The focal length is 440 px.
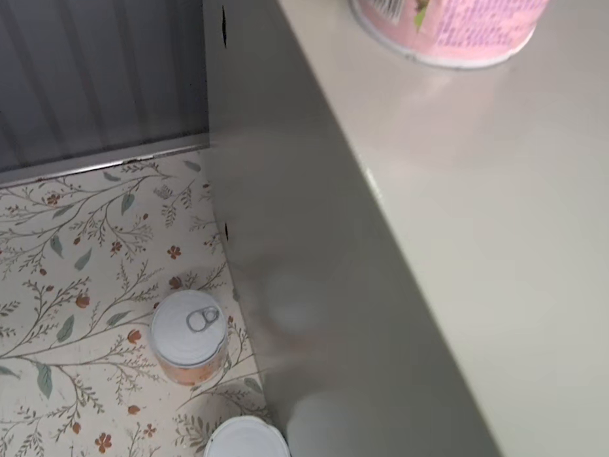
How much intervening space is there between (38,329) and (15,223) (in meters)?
0.144

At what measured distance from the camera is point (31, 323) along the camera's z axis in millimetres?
442

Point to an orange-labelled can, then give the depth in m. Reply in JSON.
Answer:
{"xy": [189, 335], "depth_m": 0.405}

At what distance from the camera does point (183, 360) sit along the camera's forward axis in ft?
1.286

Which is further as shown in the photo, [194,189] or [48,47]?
[194,189]

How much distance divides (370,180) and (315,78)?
1.88 inches

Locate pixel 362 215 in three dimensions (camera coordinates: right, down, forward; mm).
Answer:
(18, -3, 154)

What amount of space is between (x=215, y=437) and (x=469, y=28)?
330 millimetres

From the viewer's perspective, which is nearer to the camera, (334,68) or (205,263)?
(334,68)

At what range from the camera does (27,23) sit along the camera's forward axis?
45.1 centimetres

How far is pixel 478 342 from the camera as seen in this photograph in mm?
122

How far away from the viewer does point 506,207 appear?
0.149m

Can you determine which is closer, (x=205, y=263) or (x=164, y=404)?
(x=164, y=404)

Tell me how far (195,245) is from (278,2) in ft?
1.219

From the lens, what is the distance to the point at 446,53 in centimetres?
17.8

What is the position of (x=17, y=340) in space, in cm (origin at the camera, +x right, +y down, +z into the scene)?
(-31.1, 11.3, 42.9)

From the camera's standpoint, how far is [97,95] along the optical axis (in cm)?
54.4

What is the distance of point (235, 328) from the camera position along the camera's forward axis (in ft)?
1.571
